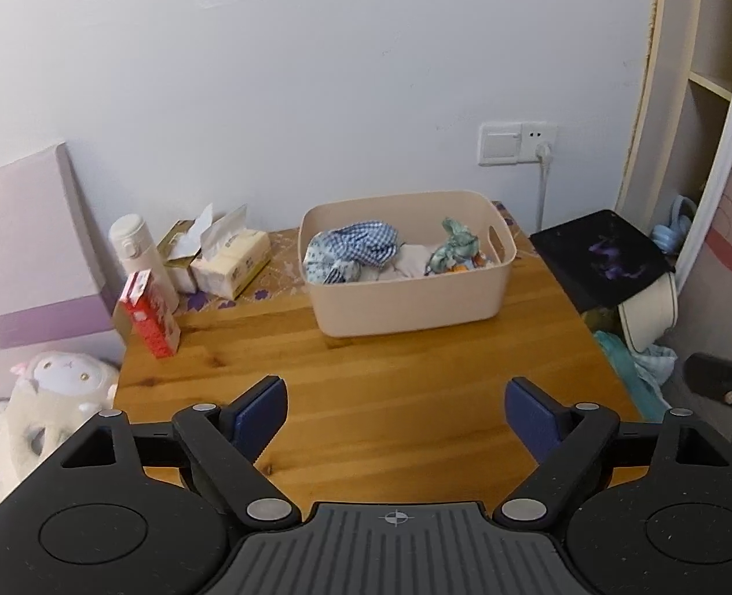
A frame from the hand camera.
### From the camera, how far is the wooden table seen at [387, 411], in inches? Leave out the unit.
21

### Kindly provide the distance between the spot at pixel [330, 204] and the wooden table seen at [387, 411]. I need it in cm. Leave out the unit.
33

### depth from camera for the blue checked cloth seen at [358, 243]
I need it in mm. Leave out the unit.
577

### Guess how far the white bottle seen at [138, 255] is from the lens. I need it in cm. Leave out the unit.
59

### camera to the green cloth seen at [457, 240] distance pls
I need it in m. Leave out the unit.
0.59

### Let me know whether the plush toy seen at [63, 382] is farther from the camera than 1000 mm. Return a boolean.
false

